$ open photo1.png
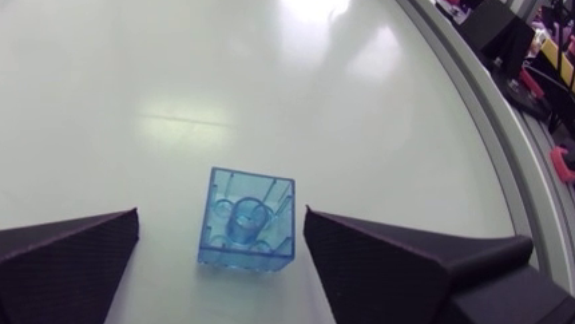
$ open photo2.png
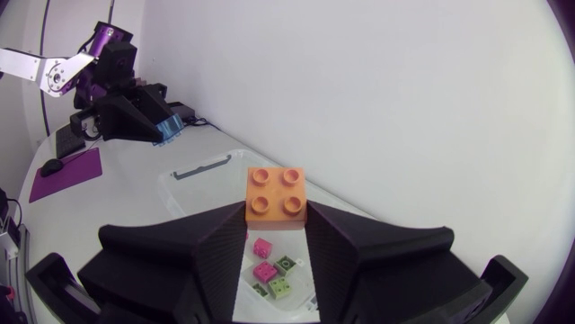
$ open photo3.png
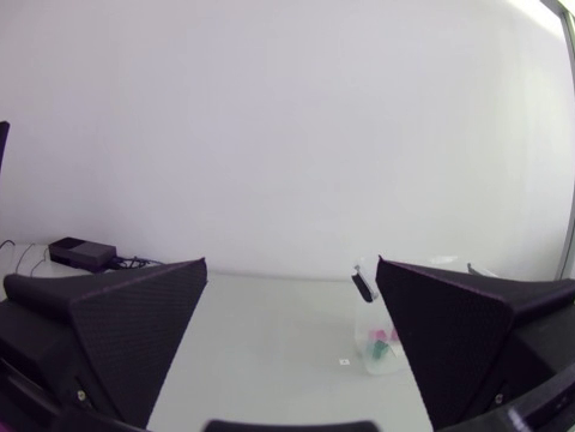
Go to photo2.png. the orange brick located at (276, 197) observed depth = 10.3 centimeters
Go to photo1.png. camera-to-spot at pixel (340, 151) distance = 16.6 centimeters
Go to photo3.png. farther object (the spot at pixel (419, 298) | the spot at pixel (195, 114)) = the spot at pixel (195, 114)
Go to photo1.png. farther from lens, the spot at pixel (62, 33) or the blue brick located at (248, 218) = the spot at pixel (62, 33)
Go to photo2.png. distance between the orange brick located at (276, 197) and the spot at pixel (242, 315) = 29.2 centimeters
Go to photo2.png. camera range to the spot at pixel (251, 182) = 10.7 centimeters
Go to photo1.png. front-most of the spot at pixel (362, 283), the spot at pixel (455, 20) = the spot at pixel (362, 283)
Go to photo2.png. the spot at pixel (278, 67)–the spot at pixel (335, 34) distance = 22.8 centimeters
